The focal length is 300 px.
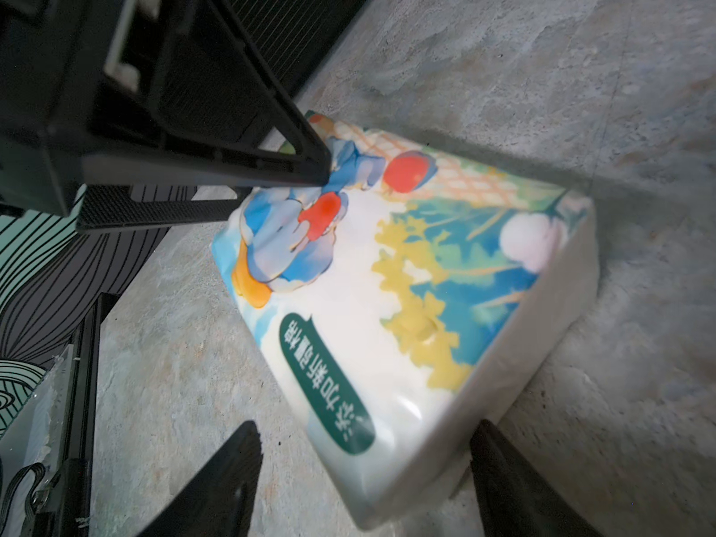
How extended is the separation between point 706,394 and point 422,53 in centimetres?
21.7

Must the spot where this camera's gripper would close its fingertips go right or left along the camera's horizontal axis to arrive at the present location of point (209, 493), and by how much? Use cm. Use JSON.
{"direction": "left", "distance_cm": 3.5}

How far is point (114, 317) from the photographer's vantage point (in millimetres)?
352

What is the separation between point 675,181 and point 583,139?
1.36 inches

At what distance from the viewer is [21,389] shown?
1.394ft

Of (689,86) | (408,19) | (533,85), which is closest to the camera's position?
(689,86)

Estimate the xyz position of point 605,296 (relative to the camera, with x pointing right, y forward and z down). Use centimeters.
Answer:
(8.2, 10.0, 0.9)

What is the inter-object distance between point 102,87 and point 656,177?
16.5cm

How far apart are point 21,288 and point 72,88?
1.526 feet

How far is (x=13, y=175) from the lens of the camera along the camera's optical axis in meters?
0.074

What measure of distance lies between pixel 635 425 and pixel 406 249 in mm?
80

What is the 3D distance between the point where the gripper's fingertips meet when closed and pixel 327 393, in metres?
0.025

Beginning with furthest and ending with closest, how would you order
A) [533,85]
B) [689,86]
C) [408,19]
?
1. [408,19]
2. [533,85]
3. [689,86]

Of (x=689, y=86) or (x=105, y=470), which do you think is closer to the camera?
(x=689, y=86)

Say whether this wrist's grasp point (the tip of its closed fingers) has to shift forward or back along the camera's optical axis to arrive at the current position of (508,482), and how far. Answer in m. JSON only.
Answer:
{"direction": "back", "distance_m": 0.023}

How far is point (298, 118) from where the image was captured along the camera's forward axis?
4.57 inches

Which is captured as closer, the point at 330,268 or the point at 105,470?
the point at 330,268

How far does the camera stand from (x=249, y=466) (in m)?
0.093

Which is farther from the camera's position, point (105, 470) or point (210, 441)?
point (105, 470)

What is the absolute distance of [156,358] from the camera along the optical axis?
259 mm

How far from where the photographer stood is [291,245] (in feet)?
0.384

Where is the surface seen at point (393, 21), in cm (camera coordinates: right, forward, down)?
(2.9, 24.2, -18.7)

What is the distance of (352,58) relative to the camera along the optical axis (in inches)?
10.09

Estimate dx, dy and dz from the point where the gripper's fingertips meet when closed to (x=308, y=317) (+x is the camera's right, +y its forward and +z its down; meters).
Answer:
(-0.017, 0.002, -0.035)

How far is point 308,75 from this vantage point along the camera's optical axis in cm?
28.8

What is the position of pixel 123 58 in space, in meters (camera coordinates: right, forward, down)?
(-0.053, 0.067, -0.044)

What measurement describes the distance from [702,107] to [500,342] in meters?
0.118
